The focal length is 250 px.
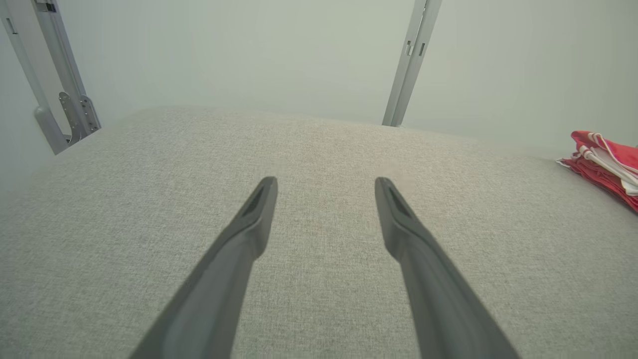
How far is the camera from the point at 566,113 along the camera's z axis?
0.757m

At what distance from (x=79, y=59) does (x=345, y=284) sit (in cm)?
86.5

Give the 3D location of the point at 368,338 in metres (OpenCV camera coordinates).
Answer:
(0.034, 0.113, 0.165)

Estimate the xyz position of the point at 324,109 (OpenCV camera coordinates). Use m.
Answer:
(0.016, -0.191, 0.725)

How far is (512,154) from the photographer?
0.420 m

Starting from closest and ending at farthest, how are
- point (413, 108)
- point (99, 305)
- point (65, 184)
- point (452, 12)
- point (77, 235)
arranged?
1. point (99, 305)
2. point (77, 235)
3. point (65, 184)
4. point (452, 12)
5. point (413, 108)

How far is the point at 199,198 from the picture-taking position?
0.795 feet

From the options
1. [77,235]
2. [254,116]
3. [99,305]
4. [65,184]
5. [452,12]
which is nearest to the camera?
[99,305]

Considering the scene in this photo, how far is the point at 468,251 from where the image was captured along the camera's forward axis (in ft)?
0.744

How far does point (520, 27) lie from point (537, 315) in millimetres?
730

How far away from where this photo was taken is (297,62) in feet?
2.091

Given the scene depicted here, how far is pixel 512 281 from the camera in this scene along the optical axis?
20.6cm

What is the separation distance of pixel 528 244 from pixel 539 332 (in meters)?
0.094

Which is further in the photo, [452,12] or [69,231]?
[452,12]

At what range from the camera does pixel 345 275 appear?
0.196 meters

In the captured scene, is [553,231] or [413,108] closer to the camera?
[553,231]

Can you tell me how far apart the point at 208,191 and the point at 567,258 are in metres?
0.370

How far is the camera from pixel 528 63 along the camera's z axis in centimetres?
65.5

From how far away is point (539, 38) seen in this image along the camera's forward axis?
616 mm

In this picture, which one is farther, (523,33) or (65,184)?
(523,33)

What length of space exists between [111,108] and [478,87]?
1.077 m

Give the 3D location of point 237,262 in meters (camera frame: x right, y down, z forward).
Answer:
(-0.024, 0.027, 0.073)

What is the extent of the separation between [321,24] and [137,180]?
534 millimetres
